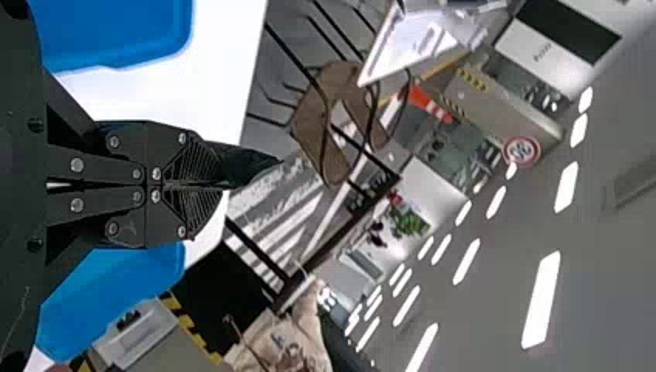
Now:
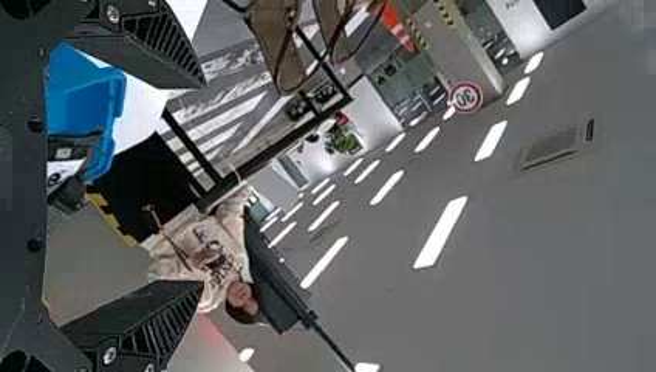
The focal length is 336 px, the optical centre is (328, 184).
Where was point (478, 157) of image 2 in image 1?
[559, 207]
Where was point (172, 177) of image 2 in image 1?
[247, 287]
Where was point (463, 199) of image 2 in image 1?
[555, 255]
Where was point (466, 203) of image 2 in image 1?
[560, 260]
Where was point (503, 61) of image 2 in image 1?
[552, 107]
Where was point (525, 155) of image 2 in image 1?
[612, 193]
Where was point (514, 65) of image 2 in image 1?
[565, 108]
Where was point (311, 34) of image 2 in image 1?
[352, 133]
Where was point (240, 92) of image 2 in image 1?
[298, 197]
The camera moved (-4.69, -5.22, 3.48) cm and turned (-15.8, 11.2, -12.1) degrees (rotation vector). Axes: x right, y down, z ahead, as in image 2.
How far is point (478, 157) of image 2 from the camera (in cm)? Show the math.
In image 1: (559, 207)
Lens distortion: small
Corrected for the turn = (559, 207) rotated by (15.8, -11.2, 12.1) degrees = (474, 153)
Disparity in x = 474 - 478 = -4 px, too small to triangulate
Depth by eye: about 512.1 cm
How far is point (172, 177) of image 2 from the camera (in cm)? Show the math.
In image 1: (247, 287)
Lens distortion: small
Corrected for the turn = (247, 287) rotated by (15.8, -11.2, 12.1) degrees = (167, 169)
Disparity in y = 169 - 177 = -8 px, too small to triangulate
Depth by eye: about 176.7 cm
